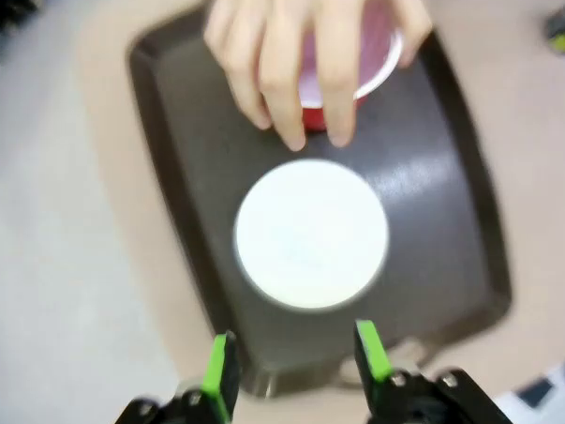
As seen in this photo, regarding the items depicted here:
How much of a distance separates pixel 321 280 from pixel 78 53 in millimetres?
343

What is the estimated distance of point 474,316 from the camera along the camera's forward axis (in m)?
0.301

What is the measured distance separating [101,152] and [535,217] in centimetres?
47.9

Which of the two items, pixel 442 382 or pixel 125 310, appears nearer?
pixel 442 382

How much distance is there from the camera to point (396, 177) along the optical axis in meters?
0.305

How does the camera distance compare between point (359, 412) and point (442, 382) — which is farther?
point (359, 412)

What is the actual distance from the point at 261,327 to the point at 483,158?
268mm

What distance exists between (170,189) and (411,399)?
0.851ft

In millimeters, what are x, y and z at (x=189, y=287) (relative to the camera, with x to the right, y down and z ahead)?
(-89, 72, 312)

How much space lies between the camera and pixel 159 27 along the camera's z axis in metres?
0.284

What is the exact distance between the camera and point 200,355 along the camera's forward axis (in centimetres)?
31.7

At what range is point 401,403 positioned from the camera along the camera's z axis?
0.279ft

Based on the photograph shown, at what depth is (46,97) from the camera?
0.318 metres

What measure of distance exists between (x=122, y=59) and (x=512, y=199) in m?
0.441

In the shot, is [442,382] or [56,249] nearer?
[442,382]

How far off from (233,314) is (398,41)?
0.887 ft

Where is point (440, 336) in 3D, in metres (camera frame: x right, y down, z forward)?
(0.163, 0.126, 0.306)

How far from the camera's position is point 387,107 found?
11.94 inches

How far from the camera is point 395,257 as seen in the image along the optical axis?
0.306 metres

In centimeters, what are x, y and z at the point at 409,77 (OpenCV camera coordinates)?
(12.6, -13.2, 30.1)

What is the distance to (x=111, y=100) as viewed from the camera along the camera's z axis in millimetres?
304
